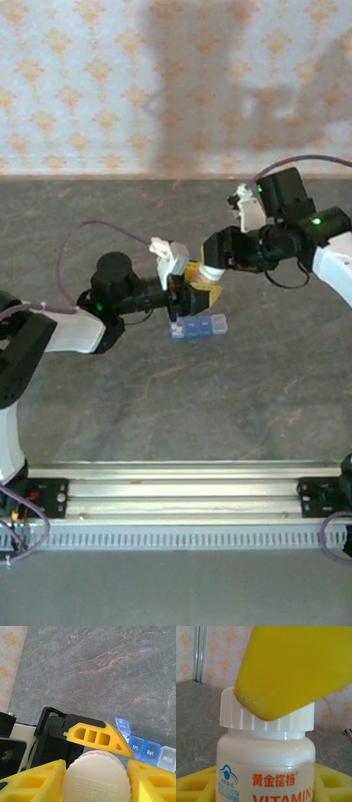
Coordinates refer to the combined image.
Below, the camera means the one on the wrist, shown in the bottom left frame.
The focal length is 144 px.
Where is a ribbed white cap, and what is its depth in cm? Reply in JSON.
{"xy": [95, 782], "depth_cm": 8.0}
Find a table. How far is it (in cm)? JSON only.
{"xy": [125, 670], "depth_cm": 32.0}
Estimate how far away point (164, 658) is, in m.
0.275
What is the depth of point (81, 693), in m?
0.389
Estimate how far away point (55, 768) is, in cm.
7.7
